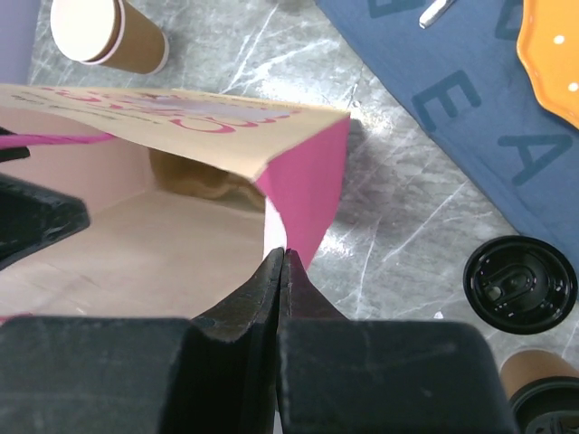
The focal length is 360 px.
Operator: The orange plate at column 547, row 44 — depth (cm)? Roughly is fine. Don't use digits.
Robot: thirty-two centimetres
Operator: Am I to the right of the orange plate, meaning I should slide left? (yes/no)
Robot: no
